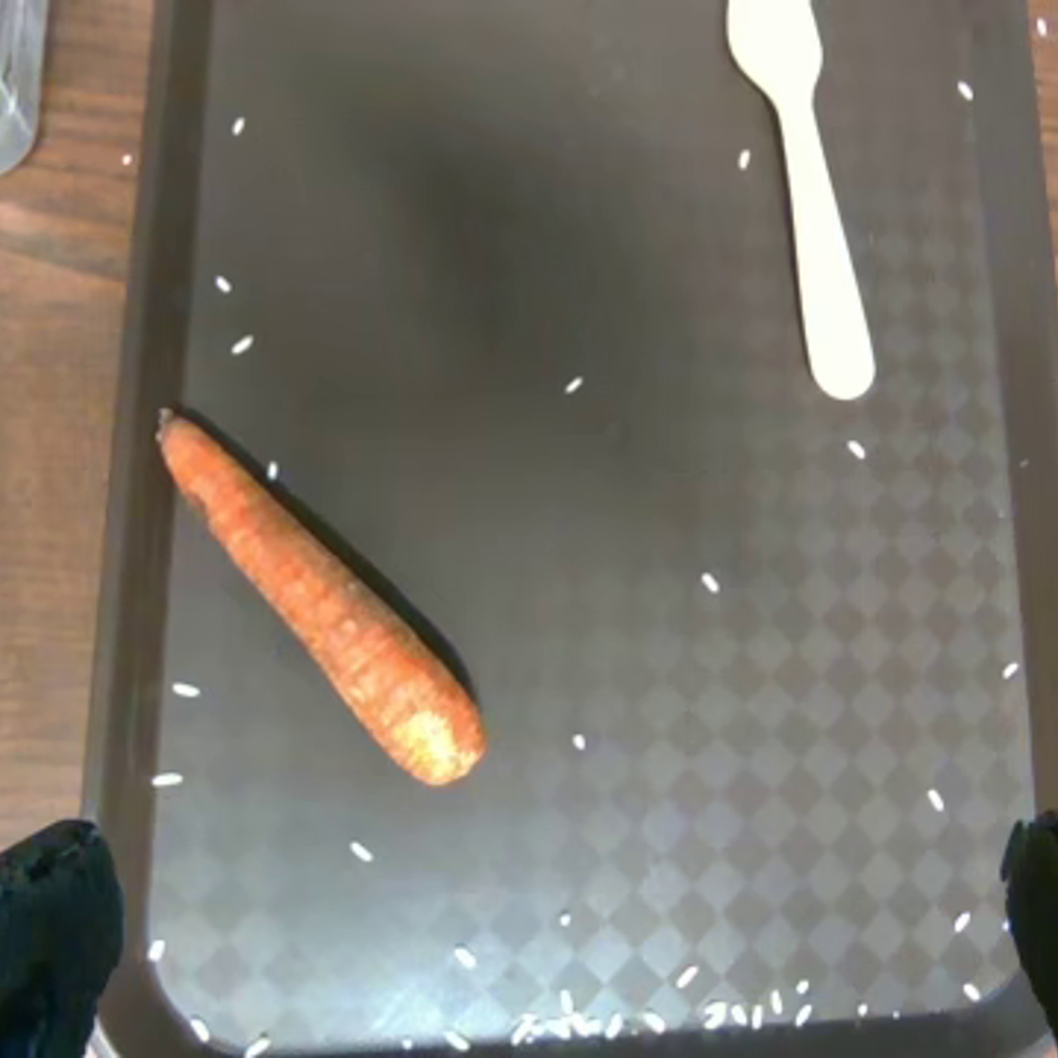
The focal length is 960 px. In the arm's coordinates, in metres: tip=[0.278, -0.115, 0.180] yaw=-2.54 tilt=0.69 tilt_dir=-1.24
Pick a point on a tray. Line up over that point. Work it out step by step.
Tray: at (789, 677)
Going straight down, the gripper lands at: (418, 778)
Gap right in the picture ~ 0.117 m
Gap up in the picture ~ 0.029 m
Picture right, in the arm's axes = (cos(yaw), sin(yaw)) = (cos(-2.54), sin(-2.54)) = (-0.824, -0.566)
Picture up, in the arm's axes = (-sin(yaw), cos(yaw)) = (0.566, -0.824)
Move = gap right * picture right + gap up * picture up = 0.117 * (-0.824, -0.566) + 0.029 * (0.566, -0.824) = (-0.080, -0.090) m
Target = tip + move = (0.278, -0.115) + (-0.080, -0.090) = (0.198, -0.205) m
Distance to move = sqrt((-0.080)**2 + (-0.090)**2) = 0.120 m
Lined up to begin with (within 0.02 m)? 0.120 >= 0.02, so no
